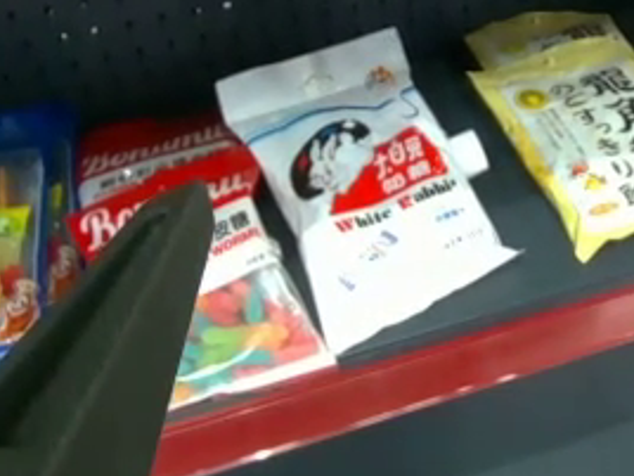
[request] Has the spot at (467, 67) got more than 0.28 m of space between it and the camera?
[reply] Yes.
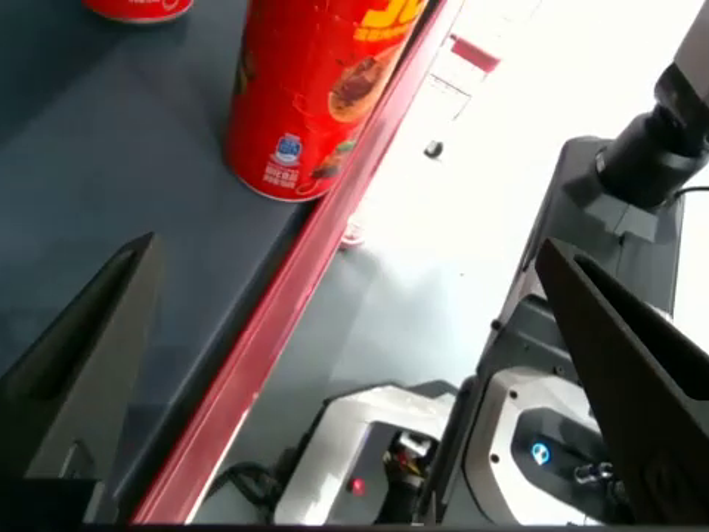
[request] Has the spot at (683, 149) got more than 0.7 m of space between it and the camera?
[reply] No.
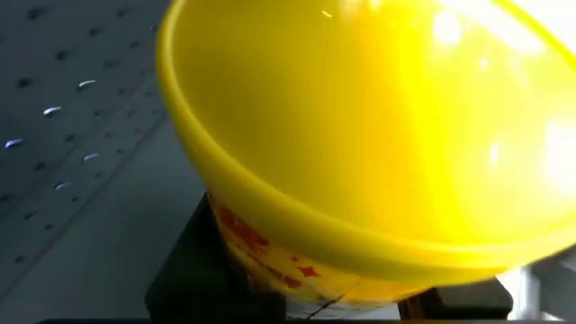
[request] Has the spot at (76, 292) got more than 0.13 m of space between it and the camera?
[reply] Yes.
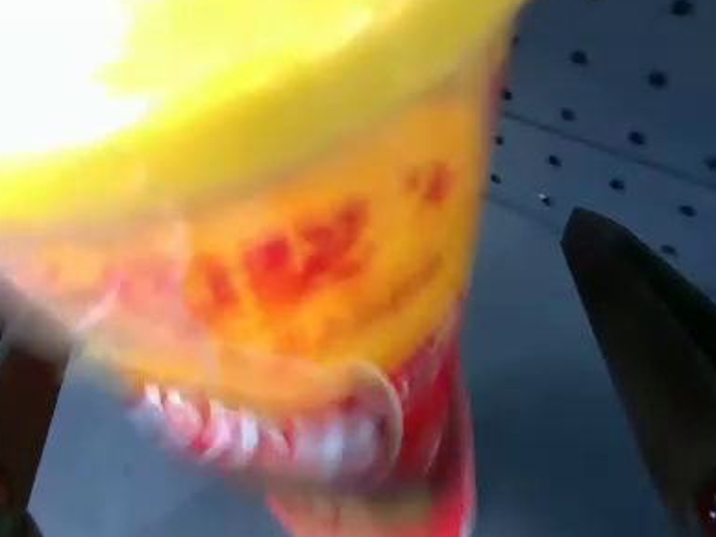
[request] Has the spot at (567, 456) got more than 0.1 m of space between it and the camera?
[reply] Yes.
